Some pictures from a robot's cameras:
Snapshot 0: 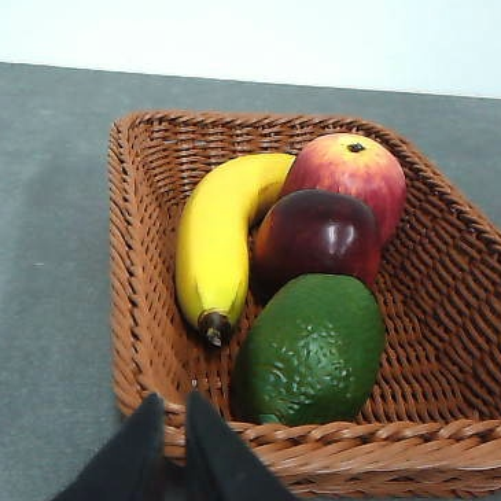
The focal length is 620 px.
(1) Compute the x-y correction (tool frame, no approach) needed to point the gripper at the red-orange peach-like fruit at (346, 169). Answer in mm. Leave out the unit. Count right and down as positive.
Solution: (91, 0)
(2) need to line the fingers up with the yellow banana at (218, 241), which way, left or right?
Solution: right
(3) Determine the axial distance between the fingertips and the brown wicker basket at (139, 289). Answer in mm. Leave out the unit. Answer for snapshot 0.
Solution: 120
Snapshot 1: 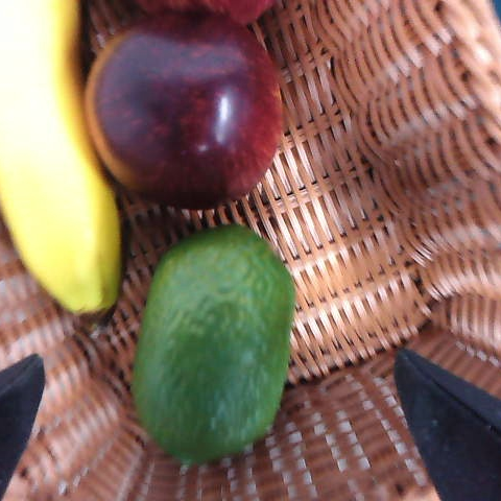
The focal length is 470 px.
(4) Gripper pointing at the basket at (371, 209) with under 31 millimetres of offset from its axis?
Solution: No.
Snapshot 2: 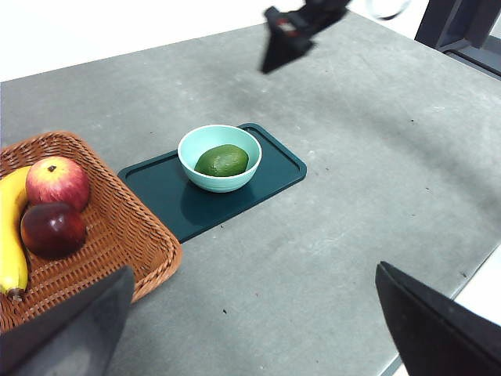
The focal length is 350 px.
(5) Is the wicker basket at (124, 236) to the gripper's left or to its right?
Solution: left
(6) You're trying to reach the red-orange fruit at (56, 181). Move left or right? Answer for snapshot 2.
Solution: left
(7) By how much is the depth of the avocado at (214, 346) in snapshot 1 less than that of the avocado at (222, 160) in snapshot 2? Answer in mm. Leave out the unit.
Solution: 365
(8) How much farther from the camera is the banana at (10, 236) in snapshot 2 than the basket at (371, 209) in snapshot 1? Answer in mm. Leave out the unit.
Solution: 206
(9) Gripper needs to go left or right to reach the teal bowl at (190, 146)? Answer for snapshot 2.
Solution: left
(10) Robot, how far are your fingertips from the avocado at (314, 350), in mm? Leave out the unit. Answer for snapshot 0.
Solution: 118
